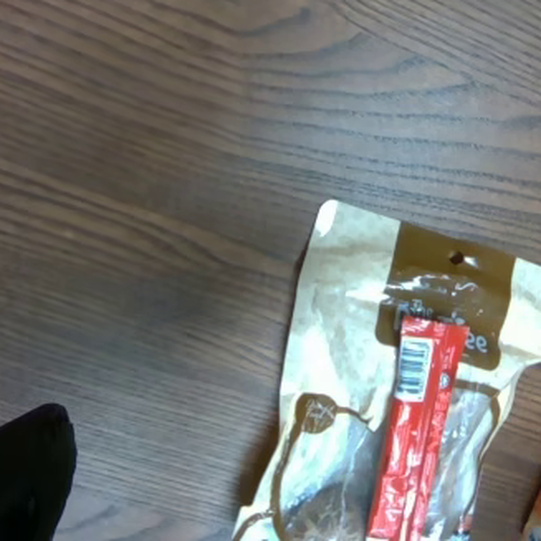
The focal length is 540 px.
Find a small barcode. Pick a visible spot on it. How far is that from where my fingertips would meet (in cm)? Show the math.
Where the fingertips would meet: at (343, 434), depth ≈ 9.5 cm
Small barcode: at (414, 361), depth ≈ 26.4 cm
Ahead = object depth - fingertip depth = 26.4 - 9.5 = 16.9 cm
Right of the fingertips ≈ 3.3 cm
Down from the fingertips ≈ 2.4 cm
Total distance = sqrt(ahead^2 + right^2 + down^2) = sqrt(16.9^2 + 3.3^2 + 2.4^2) = 17.4 cm
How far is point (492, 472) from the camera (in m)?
0.33
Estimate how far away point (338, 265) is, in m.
0.28
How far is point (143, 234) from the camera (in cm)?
26.9
